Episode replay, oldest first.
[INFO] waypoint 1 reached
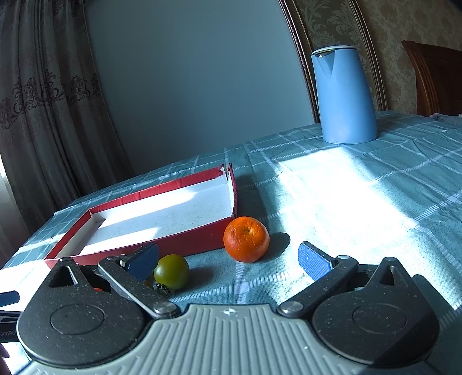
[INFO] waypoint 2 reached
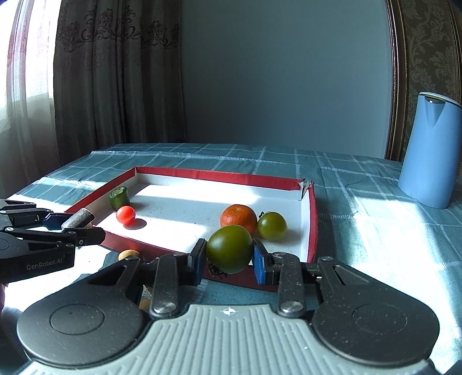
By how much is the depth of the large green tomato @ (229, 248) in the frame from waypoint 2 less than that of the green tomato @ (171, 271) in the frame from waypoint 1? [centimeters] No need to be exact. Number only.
6
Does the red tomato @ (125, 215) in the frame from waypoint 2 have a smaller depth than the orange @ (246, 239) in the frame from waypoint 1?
no
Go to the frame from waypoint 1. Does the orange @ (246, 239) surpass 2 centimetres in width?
yes
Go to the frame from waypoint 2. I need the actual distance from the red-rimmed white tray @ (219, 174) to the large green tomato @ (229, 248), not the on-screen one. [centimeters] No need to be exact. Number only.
24
